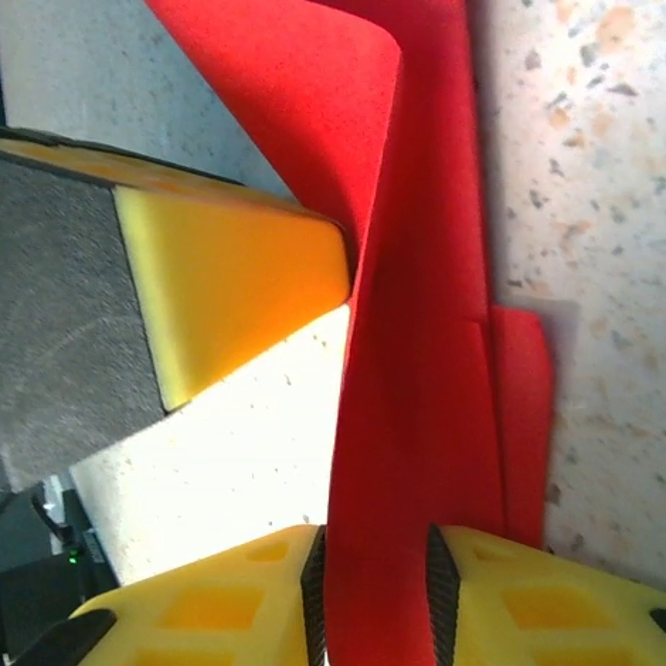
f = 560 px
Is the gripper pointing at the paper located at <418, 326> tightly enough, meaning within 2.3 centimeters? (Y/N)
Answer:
N.
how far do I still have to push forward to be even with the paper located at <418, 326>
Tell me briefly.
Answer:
1.4 centimeters more.
